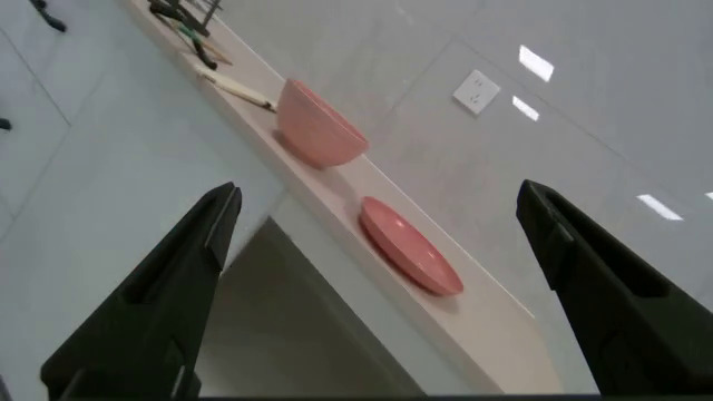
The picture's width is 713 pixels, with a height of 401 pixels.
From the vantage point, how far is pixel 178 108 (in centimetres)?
54.3

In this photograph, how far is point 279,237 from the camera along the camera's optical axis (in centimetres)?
49.2

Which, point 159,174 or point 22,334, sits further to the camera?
point 22,334

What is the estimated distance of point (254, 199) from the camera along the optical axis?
1.560ft

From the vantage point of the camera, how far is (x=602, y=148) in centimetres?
83.8

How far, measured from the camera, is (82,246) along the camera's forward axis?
625mm

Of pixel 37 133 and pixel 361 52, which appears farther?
pixel 361 52

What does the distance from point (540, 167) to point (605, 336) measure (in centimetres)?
91.8

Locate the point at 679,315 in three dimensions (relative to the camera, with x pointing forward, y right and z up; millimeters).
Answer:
(68, 64, -22)

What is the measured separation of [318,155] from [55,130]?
0.569m

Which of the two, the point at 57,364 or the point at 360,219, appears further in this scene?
the point at 360,219

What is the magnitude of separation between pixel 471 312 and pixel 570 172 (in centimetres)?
56.7

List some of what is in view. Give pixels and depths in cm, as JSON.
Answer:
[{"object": "bowl", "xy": [318, 126], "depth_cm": 46.4}]

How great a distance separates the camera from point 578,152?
0.857m

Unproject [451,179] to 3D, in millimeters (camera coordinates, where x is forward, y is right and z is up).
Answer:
(975, 275, 60)

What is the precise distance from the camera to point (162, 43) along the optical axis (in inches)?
22.04

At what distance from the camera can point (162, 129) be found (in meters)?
0.556

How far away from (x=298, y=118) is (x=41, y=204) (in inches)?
22.82
